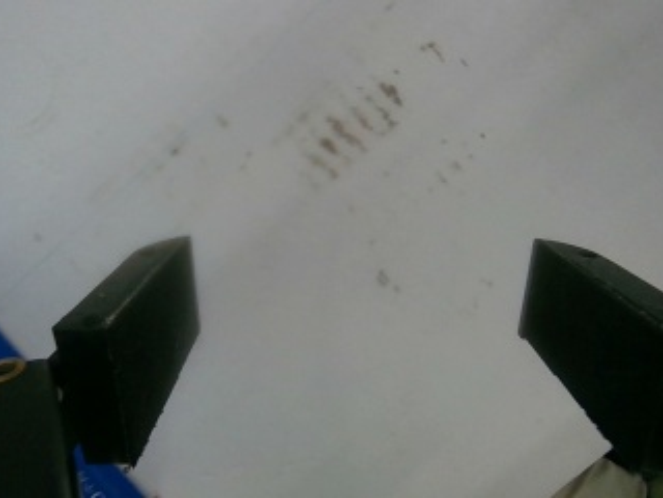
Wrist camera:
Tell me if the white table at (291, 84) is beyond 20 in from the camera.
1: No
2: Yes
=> 1: No
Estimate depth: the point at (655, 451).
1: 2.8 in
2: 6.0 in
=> 1: 2.8 in
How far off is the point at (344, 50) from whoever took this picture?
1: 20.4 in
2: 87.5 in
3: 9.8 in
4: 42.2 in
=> 3: 9.8 in
